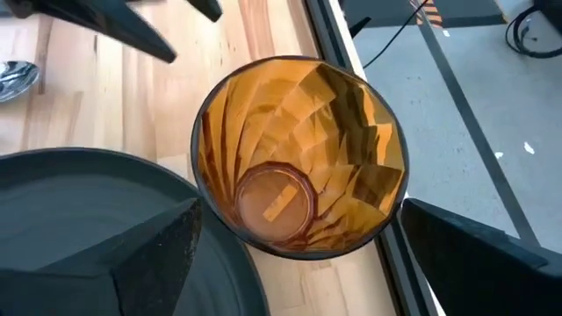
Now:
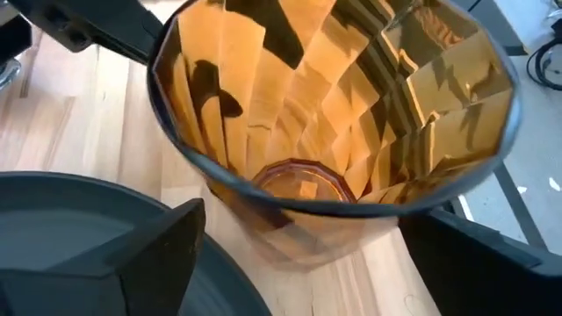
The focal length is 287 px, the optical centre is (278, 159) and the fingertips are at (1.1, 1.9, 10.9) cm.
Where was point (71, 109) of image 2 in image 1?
[80, 101]
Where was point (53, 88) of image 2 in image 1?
[63, 85]
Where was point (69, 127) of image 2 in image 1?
[81, 115]
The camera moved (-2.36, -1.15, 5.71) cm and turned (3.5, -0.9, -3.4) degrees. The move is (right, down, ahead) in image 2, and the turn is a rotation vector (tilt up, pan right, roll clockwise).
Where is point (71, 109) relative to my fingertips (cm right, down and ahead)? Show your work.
Same point in image 1: (80, 101)
Lens distortion: small
With the camera's turn undone = (80, 101) rotated by (-3.5, 0.9, 3.4) degrees = (92, 108)
Parallax in x = 92 - 71 = 21 px
Pixels from centre = 92 - 278 = -186 px
Depth = (focal length * move right - pixels from centre * move ahead) / parallax = (287 * (-2.36) - (-186) * 5.71) / 21 = (-677.32 - (-1062.06)) / 21 = 384.74 / 21 = 18.3 cm
Right of the camera ≈ -13.4 cm
Down from the camera ≈ -3.2 cm
From the fingertips = (right, down, depth) - fingertips = (-13.4, -3.2, 18.3) - (1.1, 1.9, 10.9) = (-14.5, -5.1, 7.4) cm
Between the fingers? no
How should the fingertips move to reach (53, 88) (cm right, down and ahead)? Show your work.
Same point in image 1: (63, 85)
Lens distortion: small
With the camera's turn undone = (63, 85) rotated by (-3.5, 0.9, 3.4) degrees = (77, 92)
Parallax in x = 77 - 53 = 24 px
Pixels from centre = 77 - 278 = -201 px
Depth = (focal length * move right - pixels from centre * move ahead) / parallax = (287 * (-2.36) - (-201) * 5.71) / 24 = (-677.32 - (-1147.71)) / 24 = 470.39 / 24 = 19.6 cm
Right of the camera ≈ -15.6 cm
Down from the camera ≈ -4.9 cm
From the fingertips = (right, down, depth) - fingertips = (-15.6, -4.9, 19.6) - (1.1, 1.9, 10.9) = (-16.7, -6.8, 8.7) cm
Between the fingers? no
